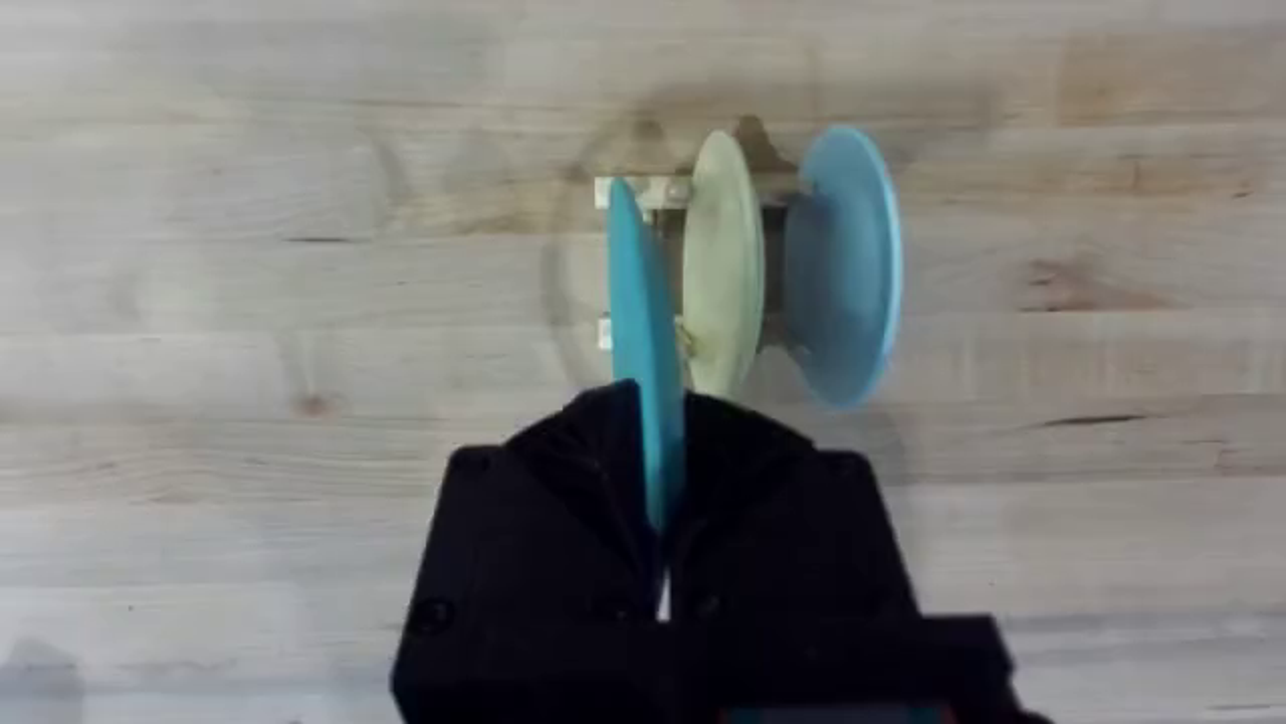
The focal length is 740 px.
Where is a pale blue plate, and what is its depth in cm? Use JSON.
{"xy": [840, 290], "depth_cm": 29.3}
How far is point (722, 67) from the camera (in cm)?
35.2
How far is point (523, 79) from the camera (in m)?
0.352
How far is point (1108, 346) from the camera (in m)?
0.378
